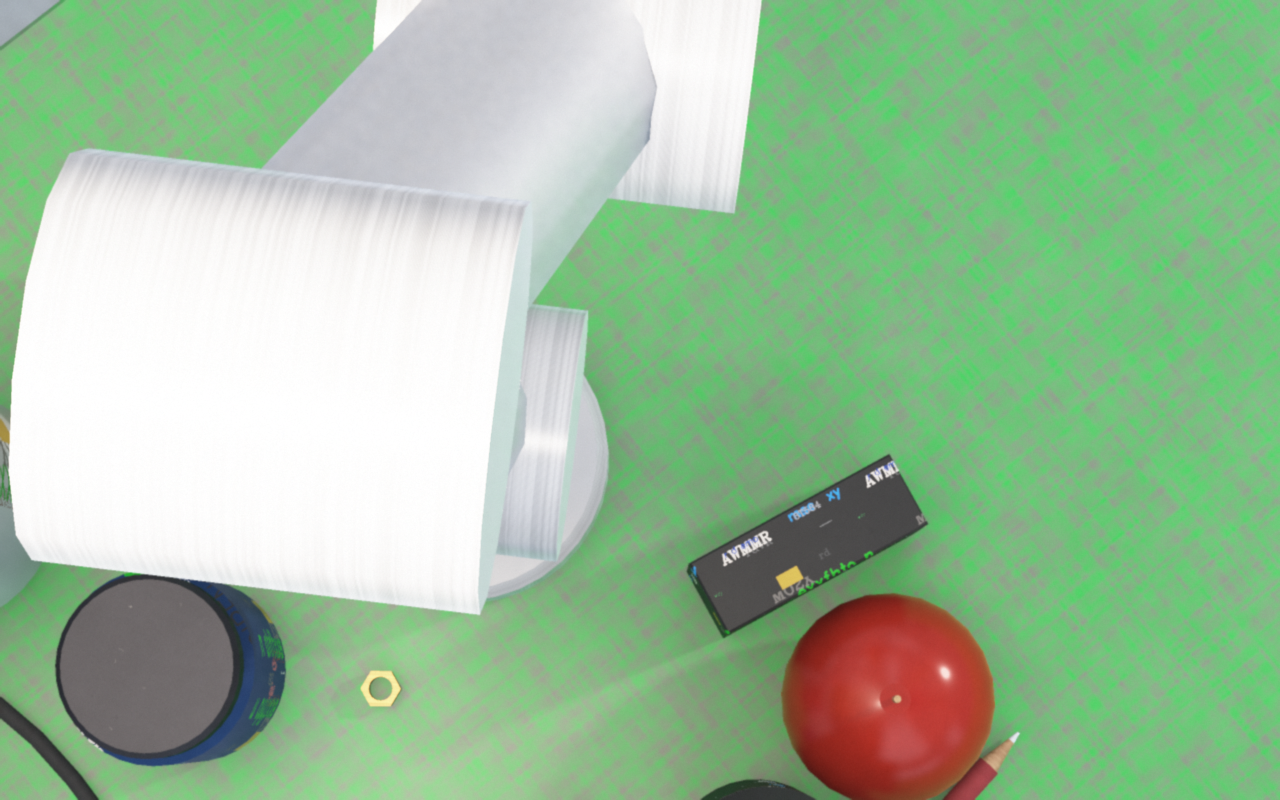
Estimate the true distance between the box seen at x=806, y=546 and the jar seen at x=169, y=669.

About 22.6cm

distance camera pixel x=1072, y=510

About 116.6cm

Identify whichever of pixel x=62, y=348 and the nut seen at x=369, y=681 lies farther from the camera.

The nut seen at x=369, y=681

Which is closer to the camera if you compare the jar seen at x=169, y=669 and pixel x=26, y=490?

Pixel x=26, y=490

Depth to the box seen at x=806, y=546, please.

About 109.7cm

